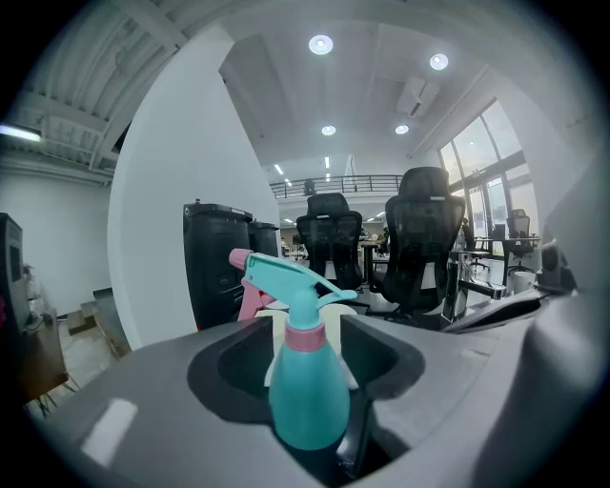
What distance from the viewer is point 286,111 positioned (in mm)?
4009

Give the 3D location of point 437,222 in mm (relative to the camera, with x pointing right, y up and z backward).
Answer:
(702, 122, -617)

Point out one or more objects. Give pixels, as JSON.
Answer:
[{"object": "spray bottle", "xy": [305, 390]}]

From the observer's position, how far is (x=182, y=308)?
0.401 m

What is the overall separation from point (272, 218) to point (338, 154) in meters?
4.422

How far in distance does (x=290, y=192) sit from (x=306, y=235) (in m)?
5.775

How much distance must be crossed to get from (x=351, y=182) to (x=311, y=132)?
2.650m

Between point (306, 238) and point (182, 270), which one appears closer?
point (182, 270)

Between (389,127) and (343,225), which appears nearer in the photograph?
(343,225)

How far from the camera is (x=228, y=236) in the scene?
888 mm

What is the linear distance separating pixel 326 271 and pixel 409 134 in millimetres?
6776

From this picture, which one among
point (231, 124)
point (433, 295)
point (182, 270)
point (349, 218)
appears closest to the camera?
point (182, 270)

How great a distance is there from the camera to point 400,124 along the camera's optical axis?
3.862m

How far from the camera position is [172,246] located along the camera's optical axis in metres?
0.399

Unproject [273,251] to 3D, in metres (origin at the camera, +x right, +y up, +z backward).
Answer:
(-0.435, -0.079, -1.806)

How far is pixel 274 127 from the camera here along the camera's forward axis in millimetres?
4591

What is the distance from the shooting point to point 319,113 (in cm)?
406.1

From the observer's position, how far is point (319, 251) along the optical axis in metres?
1.204
